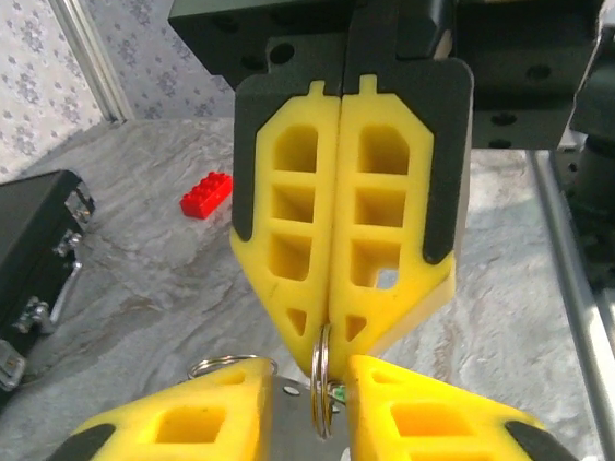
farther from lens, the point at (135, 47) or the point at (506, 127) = The point at (135, 47)
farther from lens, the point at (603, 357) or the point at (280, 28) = The point at (603, 357)
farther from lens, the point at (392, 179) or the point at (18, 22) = The point at (18, 22)
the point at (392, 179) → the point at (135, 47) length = 82 centimeters
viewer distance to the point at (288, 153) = 10 centimeters
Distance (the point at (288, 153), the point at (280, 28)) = 3 centimeters
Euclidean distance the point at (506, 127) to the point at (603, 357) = 24 centimeters
